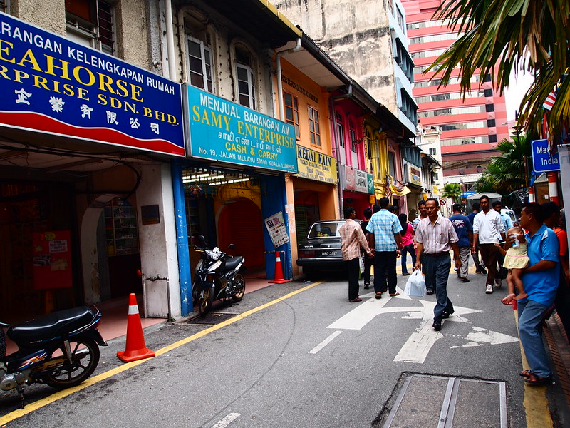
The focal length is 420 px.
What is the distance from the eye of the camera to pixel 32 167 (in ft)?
26.6

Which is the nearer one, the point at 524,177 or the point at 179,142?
the point at 179,142

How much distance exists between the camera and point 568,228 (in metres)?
4.00

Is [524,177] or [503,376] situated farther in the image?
[524,177]

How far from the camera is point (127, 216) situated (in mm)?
11164

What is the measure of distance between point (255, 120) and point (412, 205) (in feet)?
101

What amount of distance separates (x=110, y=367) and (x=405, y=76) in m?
29.5

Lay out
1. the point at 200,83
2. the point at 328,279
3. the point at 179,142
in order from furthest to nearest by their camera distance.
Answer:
1. the point at 328,279
2. the point at 200,83
3. the point at 179,142

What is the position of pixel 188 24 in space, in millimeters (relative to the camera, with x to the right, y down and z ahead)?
(-2317, -4539, 10062)

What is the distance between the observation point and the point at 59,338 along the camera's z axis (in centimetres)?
445

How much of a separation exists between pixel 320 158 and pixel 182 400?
11.9m

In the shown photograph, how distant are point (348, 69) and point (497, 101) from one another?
57666 millimetres

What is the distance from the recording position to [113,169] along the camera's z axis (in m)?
8.80

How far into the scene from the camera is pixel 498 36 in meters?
3.66

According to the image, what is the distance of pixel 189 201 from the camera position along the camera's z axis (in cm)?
1326

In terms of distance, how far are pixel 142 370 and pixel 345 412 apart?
107 inches

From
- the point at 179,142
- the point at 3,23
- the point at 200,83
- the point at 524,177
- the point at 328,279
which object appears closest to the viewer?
the point at 3,23

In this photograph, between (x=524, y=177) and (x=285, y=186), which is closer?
(x=285, y=186)

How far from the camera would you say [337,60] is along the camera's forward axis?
26562 millimetres

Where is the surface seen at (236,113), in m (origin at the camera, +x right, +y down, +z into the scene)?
(-1.13, -2.37, 9.85)

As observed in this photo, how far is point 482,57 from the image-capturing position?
375 centimetres

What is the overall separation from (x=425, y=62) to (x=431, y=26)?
6326mm

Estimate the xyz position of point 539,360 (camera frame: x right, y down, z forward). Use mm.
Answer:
(2351, 1352, 3871)
